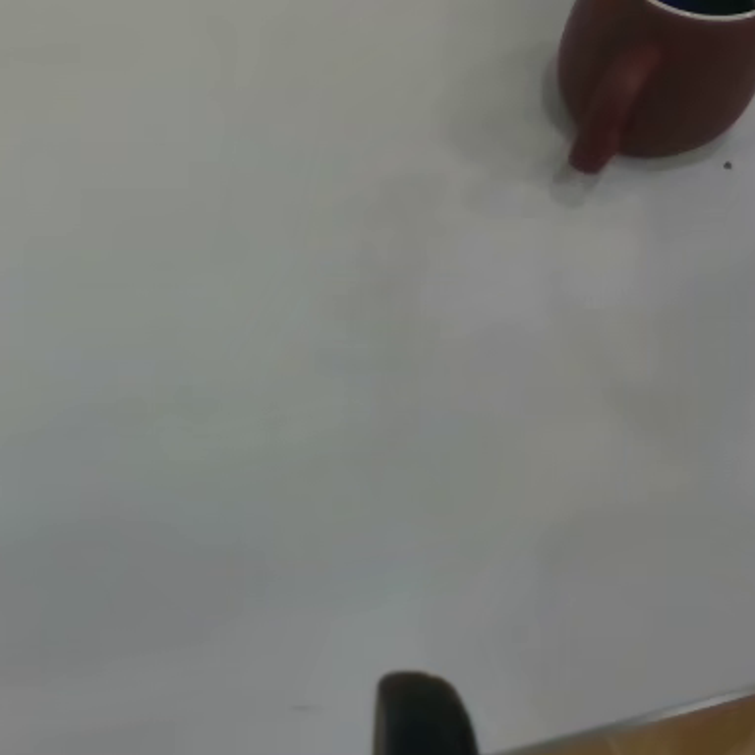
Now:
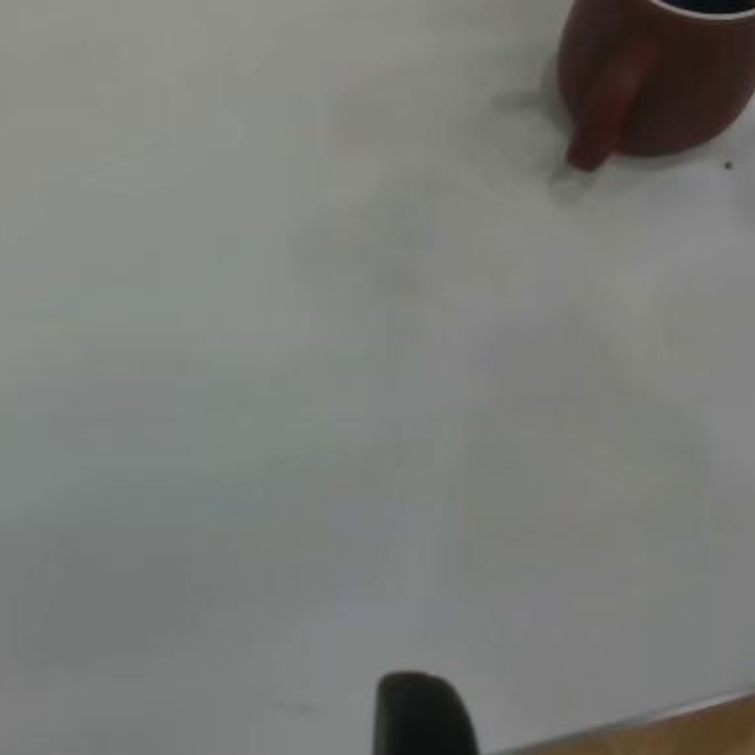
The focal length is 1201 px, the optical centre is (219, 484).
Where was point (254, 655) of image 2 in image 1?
[256, 656]
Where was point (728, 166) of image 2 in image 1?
[728, 166]
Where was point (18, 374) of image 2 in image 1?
[20, 375]
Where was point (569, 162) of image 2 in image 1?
[571, 164]
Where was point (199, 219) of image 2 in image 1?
[201, 220]
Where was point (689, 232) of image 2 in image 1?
[690, 234]
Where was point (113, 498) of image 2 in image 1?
[114, 499]
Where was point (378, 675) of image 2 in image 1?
[378, 675]
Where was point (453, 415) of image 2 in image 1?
[454, 416]
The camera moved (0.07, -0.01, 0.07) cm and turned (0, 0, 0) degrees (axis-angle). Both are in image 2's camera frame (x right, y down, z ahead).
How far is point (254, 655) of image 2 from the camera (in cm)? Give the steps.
In image 1: (256, 656)
Lens distortion: small
Corrected for the turn = (256, 656) rotated by (0, 0, 0) degrees = (256, 656)
Shift in x = 256 - 254 = 2 px, too small to triangulate
Depth by eye ≈ 49.4 cm
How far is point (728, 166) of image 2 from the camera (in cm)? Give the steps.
In image 1: (728, 166)
Lens distortion: small
Corrected for the turn = (728, 166) rotated by (0, 0, 0) degrees = (728, 166)
Shift in x = 728 - 728 = 0 px, too small to triangulate
Depth by eye ≈ 59.9 cm
